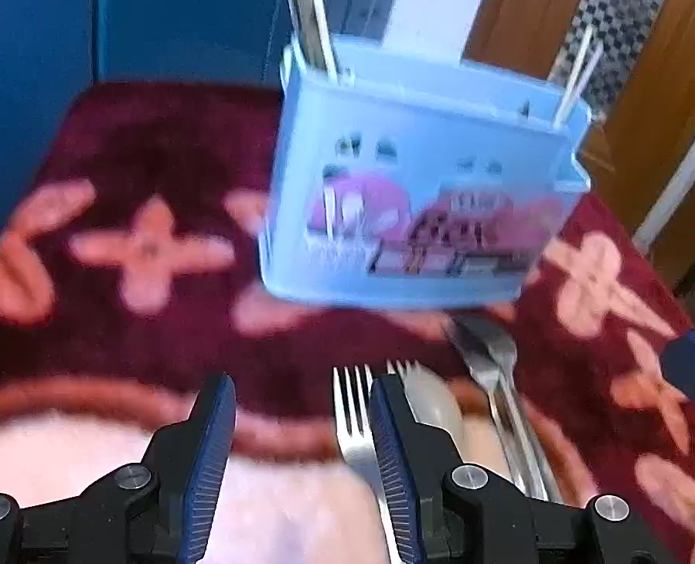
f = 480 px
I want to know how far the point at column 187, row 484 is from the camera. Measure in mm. 79
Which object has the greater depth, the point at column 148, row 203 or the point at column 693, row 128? point at column 693, row 128
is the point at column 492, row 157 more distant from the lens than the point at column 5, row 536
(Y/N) Y
